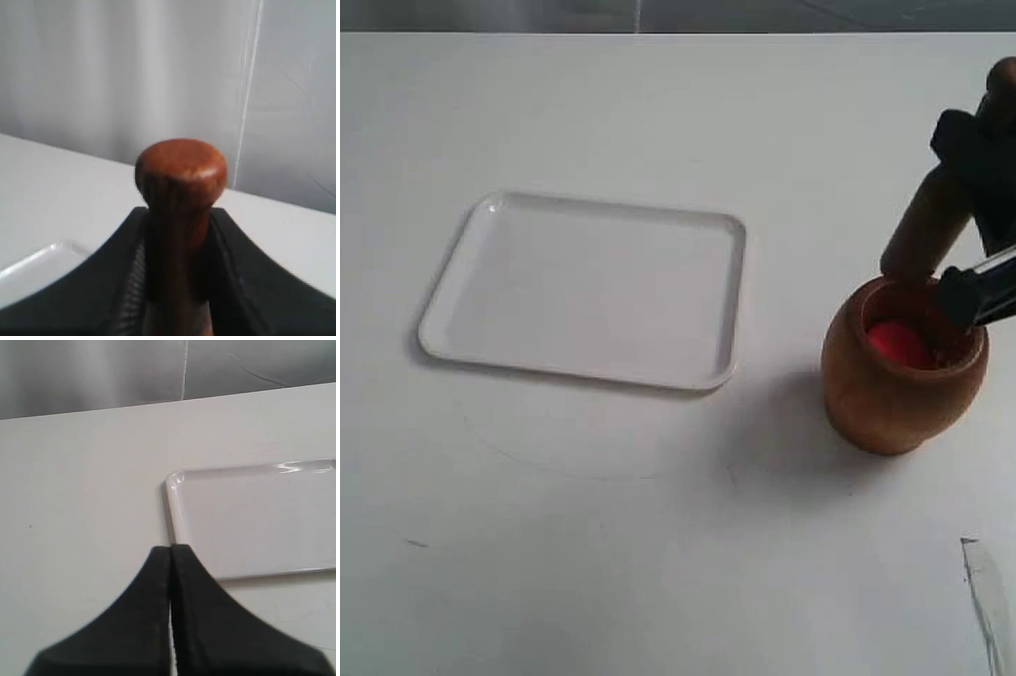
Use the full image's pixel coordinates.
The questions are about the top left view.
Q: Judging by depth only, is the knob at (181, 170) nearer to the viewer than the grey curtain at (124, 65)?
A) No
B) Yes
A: B) Yes
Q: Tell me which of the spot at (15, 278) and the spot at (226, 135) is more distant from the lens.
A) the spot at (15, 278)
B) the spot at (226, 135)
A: B) the spot at (226, 135)
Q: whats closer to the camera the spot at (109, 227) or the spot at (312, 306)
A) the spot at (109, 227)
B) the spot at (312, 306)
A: B) the spot at (312, 306)
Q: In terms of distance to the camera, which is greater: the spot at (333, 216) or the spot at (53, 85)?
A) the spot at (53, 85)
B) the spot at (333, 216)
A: A) the spot at (53, 85)
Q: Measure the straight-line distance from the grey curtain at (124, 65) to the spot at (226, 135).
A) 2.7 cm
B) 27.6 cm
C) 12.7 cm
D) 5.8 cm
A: B) 27.6 cm
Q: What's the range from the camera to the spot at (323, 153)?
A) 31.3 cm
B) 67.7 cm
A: B) 67.7 cm
